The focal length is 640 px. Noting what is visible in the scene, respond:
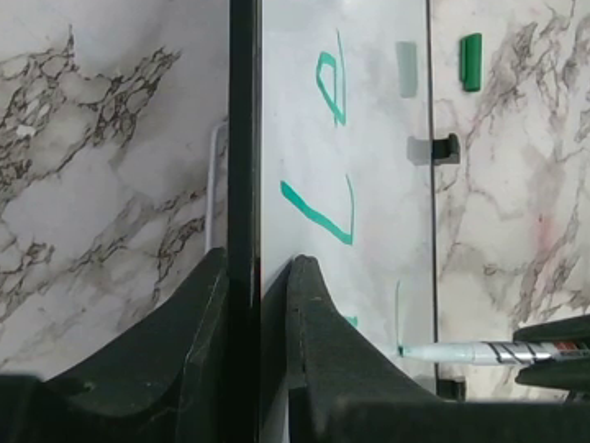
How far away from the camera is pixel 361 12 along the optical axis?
0.23 metres

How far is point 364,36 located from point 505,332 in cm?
29.9

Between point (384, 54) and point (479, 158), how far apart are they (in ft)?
0.69

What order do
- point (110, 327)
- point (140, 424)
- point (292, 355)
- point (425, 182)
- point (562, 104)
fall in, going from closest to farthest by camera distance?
point (140, 424) < point (292, 355) < point (110, 327) < point (425, 182) < point (562, 104)

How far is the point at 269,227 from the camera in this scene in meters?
0.14

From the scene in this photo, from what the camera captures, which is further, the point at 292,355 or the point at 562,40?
the point at 562,40

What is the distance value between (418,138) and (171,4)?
0.16m

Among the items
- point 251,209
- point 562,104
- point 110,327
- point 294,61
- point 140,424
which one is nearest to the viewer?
point 140,424

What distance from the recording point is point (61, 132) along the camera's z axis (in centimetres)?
30.9

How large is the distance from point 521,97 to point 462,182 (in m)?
0.10

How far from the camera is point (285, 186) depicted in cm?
14.7

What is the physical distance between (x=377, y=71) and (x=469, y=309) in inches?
9.44

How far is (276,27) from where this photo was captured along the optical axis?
0.14 metres

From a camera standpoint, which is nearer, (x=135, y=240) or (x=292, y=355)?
(x=292, y=355)

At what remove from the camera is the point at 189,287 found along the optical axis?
11.8cm

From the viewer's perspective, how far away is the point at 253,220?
12.7cm

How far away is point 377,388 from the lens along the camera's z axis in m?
0.08

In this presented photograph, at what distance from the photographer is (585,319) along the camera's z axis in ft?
0.86

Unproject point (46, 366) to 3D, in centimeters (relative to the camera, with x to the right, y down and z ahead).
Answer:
(-11.6, 6.8, 30.0)

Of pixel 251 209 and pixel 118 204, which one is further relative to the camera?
pixel 118 204

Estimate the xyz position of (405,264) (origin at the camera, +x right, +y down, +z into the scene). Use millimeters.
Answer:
(53, 20, 309)

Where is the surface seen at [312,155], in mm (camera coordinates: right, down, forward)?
(4, -17, 168)

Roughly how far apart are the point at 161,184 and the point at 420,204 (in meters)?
0.14
